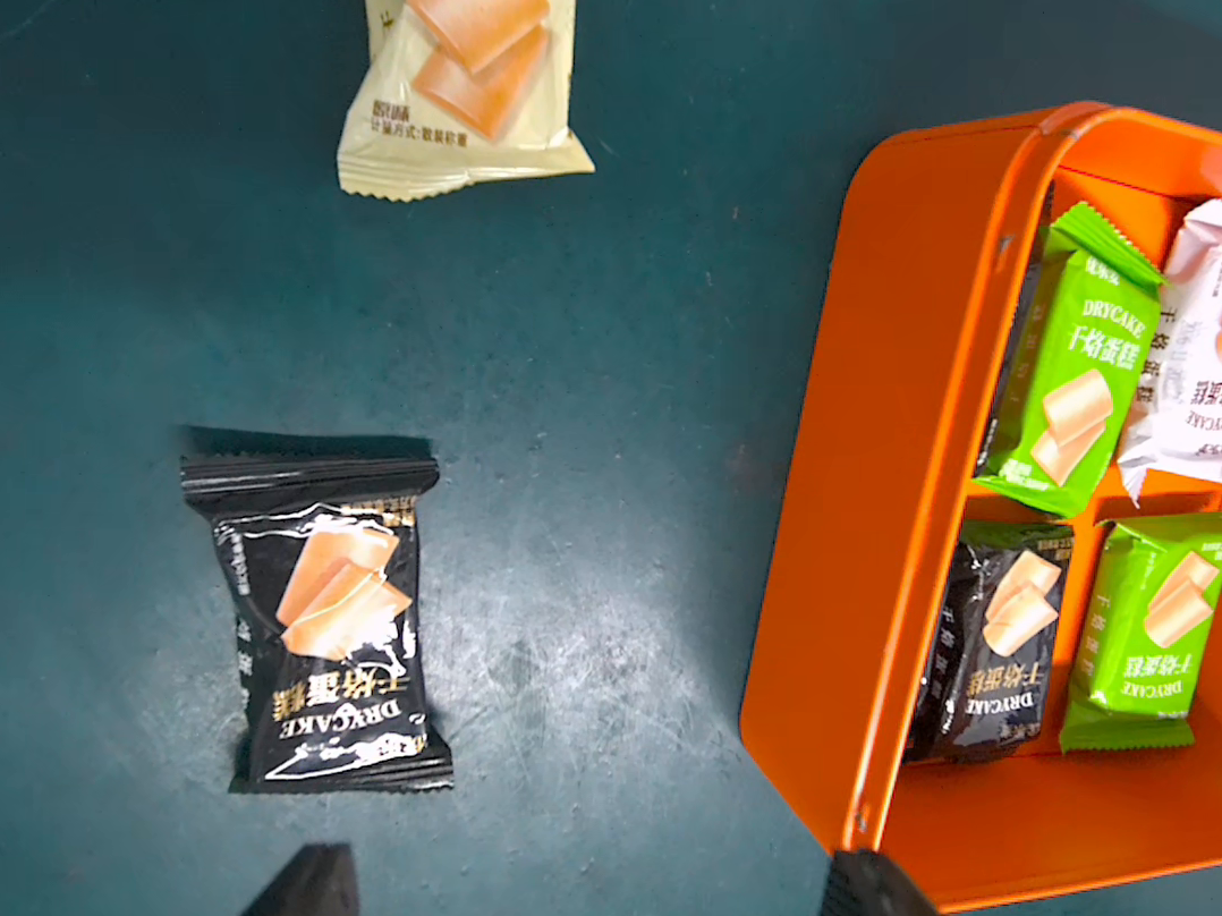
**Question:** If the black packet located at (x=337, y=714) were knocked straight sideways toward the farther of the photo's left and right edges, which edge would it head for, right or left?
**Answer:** right

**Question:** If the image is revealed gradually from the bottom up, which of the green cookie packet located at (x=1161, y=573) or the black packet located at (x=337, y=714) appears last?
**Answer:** the green cookie packet

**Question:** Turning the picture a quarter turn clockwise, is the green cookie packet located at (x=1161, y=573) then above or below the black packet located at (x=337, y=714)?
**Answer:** below

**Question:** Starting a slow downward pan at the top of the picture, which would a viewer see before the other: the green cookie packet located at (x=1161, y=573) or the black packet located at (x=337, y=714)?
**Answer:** the green cookie packet

